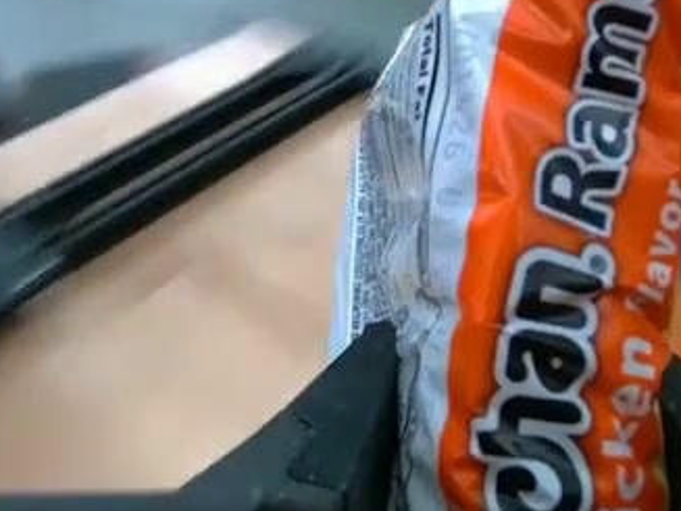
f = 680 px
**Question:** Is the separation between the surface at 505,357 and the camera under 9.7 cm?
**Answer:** Yes

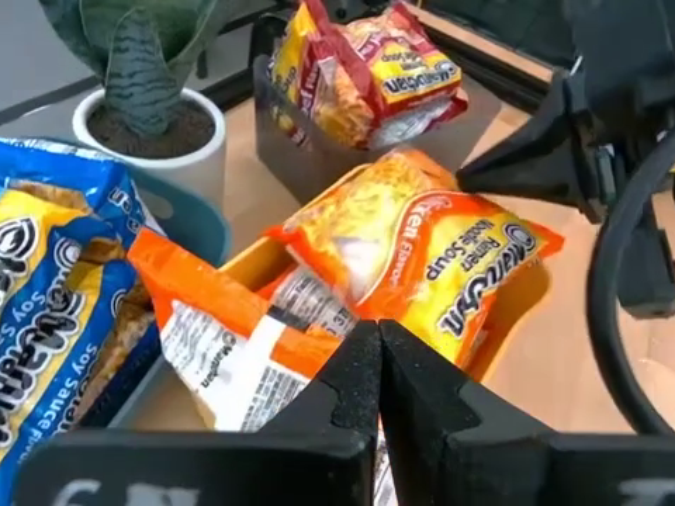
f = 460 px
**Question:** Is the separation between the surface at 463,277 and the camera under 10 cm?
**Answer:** No

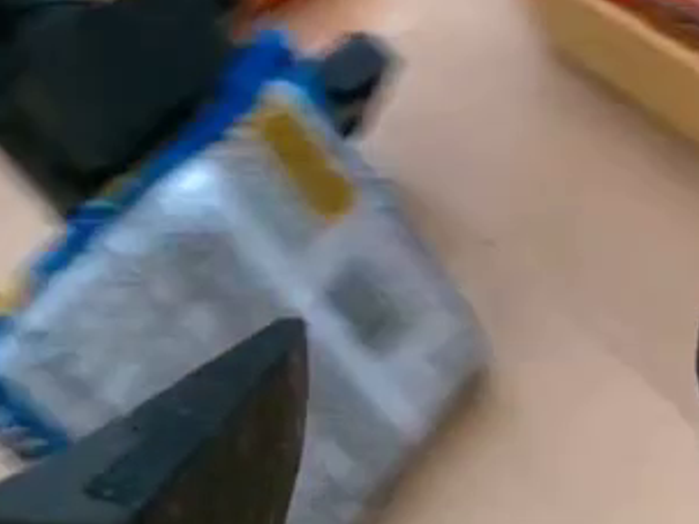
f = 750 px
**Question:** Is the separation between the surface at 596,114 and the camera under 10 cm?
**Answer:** No

